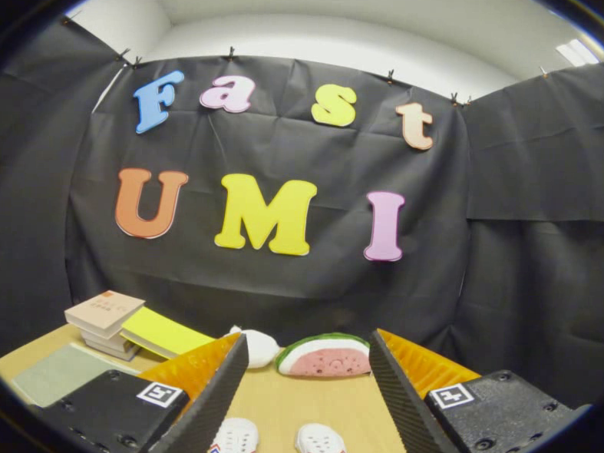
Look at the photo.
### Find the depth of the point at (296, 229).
92 centimeters, roughly.

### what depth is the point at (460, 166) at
The depth is 102 centimeters.

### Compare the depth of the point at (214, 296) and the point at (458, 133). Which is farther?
The point at (458, 133), by depth.

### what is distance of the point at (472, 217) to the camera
Its depth is about 97 centimeters.

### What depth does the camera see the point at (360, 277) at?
Roughly 93 centimeters from the viewpoint.

